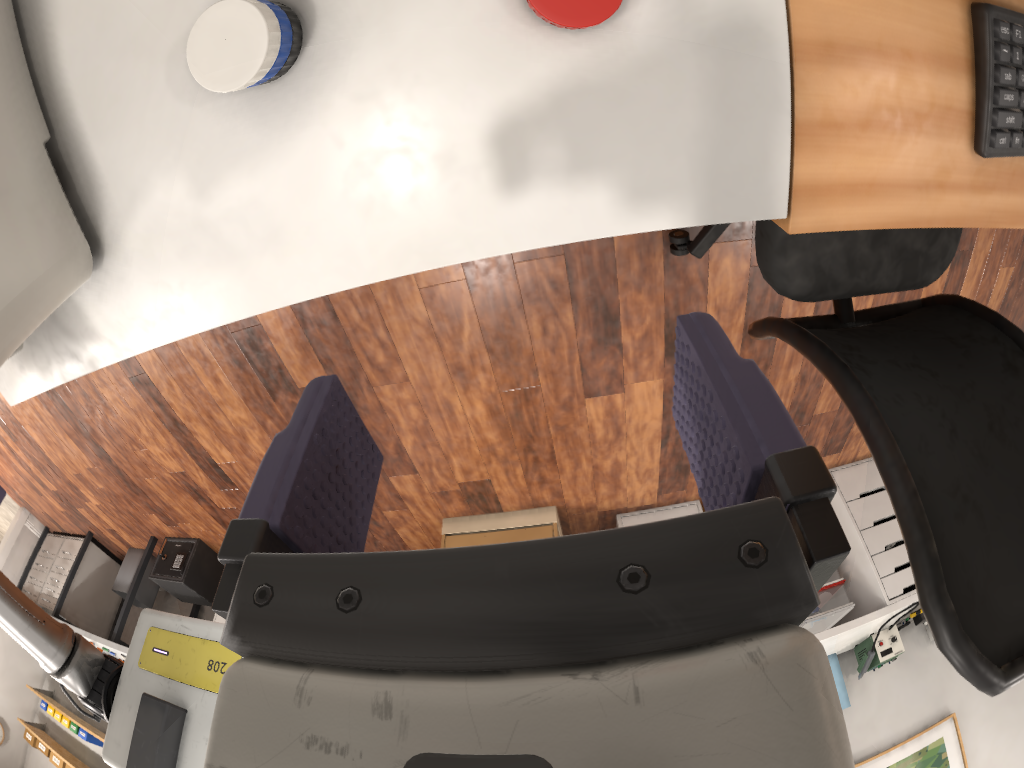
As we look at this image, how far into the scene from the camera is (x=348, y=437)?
0.126 meters

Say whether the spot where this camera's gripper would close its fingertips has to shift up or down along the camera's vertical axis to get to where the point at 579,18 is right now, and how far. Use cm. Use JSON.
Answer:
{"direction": "up", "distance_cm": 19.4}

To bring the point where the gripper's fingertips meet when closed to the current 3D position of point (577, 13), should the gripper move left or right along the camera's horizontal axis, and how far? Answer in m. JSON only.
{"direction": "right", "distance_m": 0.034}

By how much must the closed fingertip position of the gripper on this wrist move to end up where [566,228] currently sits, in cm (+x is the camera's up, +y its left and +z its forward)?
(10.3, -3.5, 15.0)

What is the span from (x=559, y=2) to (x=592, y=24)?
2.1cm

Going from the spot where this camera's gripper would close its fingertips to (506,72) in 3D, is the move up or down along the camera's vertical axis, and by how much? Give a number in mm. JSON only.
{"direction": "up", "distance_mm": 179}

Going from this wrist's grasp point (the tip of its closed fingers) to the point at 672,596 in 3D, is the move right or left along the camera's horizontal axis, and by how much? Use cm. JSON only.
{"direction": "right", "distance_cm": 2.2}

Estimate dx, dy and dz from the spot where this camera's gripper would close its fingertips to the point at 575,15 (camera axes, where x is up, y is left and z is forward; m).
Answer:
(0.195, -0.033, 0.051)

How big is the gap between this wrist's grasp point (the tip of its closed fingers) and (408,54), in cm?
21.1

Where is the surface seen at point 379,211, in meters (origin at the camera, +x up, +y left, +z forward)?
(0.111, 0.085, 0.271)

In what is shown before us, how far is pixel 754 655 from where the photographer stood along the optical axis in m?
0.045

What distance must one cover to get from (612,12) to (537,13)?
0.040 metres

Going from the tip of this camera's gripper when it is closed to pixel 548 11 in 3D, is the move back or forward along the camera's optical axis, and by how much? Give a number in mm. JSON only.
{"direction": "forward", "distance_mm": 50}

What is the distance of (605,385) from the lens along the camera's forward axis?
1353mm

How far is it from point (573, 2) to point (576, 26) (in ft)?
0.046

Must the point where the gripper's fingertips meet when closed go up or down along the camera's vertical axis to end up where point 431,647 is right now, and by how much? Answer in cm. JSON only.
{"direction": "down", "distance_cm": 3.3}

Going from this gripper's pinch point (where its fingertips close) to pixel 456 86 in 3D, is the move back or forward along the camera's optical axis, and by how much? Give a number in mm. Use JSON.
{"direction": "forward", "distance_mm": 89}

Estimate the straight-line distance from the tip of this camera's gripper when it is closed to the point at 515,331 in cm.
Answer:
110.1

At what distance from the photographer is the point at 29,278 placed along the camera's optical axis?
186mm

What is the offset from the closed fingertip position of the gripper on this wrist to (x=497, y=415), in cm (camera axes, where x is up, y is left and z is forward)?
(-9.6, 4.5, 129.8)
